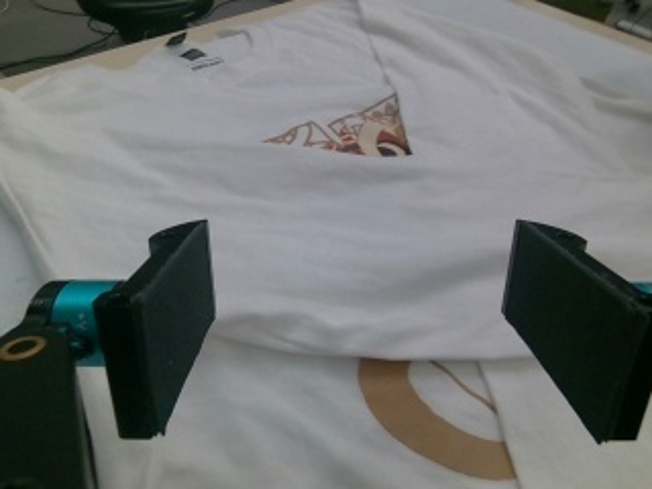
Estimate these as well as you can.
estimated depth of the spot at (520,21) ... 20.2 inches.
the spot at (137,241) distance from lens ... 8.8 inches.
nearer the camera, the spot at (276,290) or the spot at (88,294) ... The spot at (88,294).
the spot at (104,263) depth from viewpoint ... 8.3 inches.
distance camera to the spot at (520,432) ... 6.9 inches.
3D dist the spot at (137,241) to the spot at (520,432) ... 7.7 inches.
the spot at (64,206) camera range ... 9.2 inches.
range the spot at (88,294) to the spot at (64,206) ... 7.3 inches.
